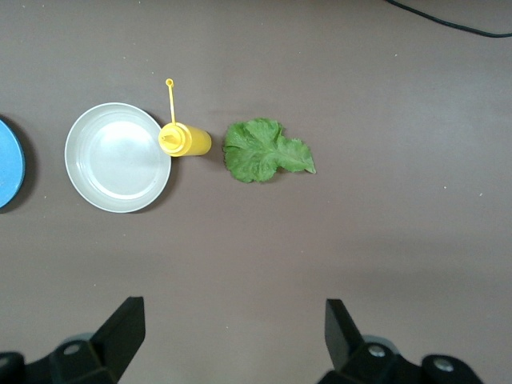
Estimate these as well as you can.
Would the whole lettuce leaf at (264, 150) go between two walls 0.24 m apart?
yep
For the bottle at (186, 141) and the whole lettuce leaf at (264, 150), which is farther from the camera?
the whole lettuce leaf
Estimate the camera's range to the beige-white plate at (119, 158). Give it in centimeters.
about 57.7 cm
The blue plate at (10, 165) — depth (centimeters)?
about 58.3 cm
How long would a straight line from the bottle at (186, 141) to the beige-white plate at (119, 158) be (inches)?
about 8.5 in
